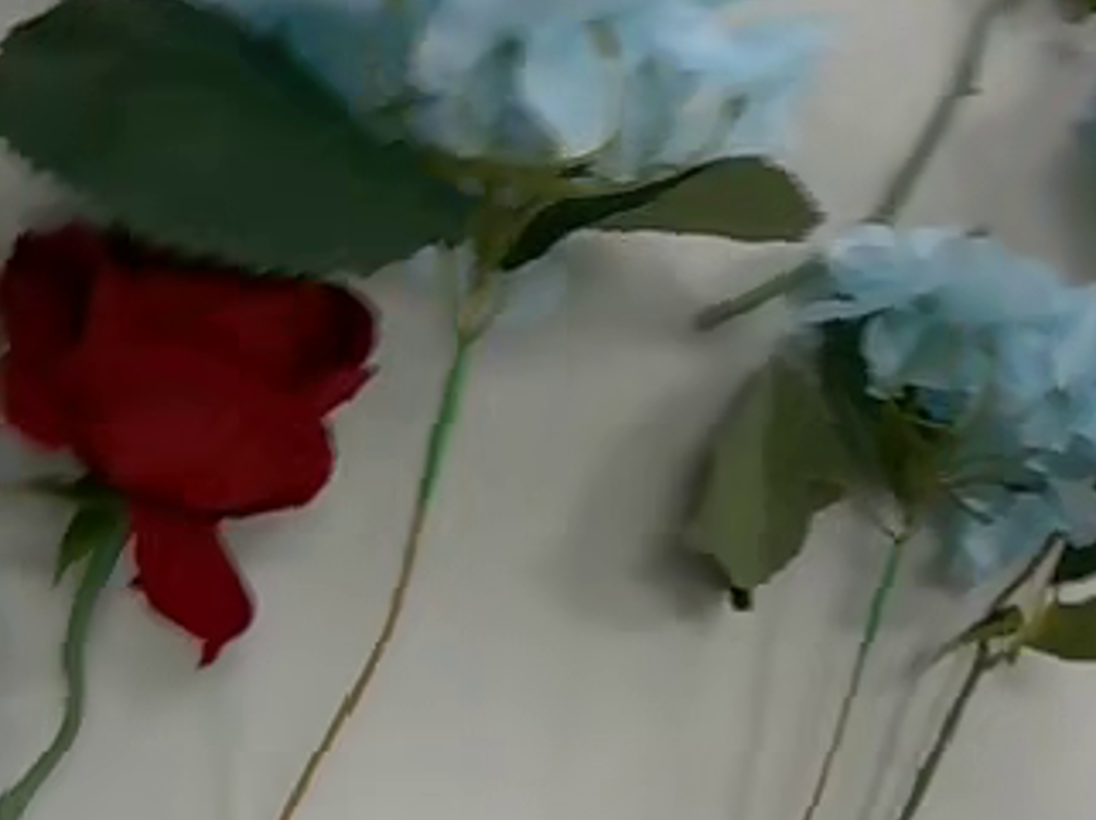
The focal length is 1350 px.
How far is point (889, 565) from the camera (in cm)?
51.2
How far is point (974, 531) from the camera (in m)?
0.53
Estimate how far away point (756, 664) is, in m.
0.49
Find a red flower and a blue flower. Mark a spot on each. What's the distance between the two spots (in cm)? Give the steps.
Red flower: at (186, 401), depth ≈ 27.5 cm
Blue flower: at (1029, 391), depth ≈ 44.5 cm
Gap in the image plane ≈ 22.7 cm
Depth gap = 44.5 − 27.5 = 17.0 cm
Straight-line distance = √(gap in the image plane² + depth gap²) = √(22.7² + 17.0²) = 28.4 cm
